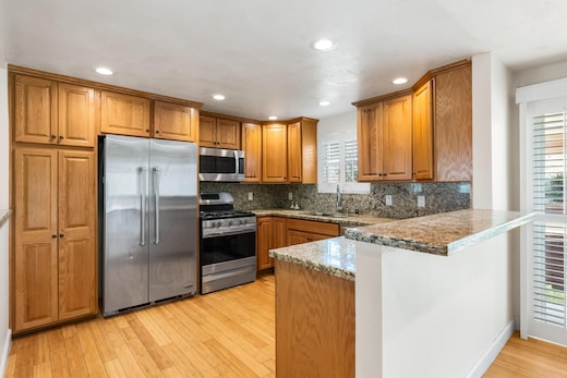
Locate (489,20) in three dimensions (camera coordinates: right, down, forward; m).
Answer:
(1.27, -1.05, 1.89)

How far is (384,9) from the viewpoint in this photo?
175 cm

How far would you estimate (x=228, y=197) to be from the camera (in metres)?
4.46

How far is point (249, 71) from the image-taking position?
8.77ft

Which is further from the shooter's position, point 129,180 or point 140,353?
point 129,180

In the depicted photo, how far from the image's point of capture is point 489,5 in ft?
5.72

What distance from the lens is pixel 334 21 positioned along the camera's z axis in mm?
1872

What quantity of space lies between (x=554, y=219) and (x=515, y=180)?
1.38 feet

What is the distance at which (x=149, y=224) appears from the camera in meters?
3.17

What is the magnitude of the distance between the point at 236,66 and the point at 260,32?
626 millimetres

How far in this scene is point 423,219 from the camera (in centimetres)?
161

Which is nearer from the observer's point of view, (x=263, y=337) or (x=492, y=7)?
(x=492, y=7)

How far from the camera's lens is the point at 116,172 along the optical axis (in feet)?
9.71

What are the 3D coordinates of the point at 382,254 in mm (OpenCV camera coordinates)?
(383, 255, 1180)

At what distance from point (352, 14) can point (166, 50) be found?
1.36m

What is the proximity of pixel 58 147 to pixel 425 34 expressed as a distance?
3.19 m

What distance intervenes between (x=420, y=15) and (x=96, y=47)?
7.25 feet

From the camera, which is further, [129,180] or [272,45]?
[129,180]

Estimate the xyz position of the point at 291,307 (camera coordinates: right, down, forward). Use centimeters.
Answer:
(4, 67, 169)

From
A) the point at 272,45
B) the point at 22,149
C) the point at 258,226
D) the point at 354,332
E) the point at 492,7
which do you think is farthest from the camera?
the point at 258,226

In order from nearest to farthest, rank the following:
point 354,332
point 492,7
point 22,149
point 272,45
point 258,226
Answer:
1. point 354,332
2. point 492,7
3. point 272,45
4. point 22,149
5. point 258,226

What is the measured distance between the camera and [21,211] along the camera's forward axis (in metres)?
2.56

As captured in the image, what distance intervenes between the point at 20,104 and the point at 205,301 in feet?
8.49
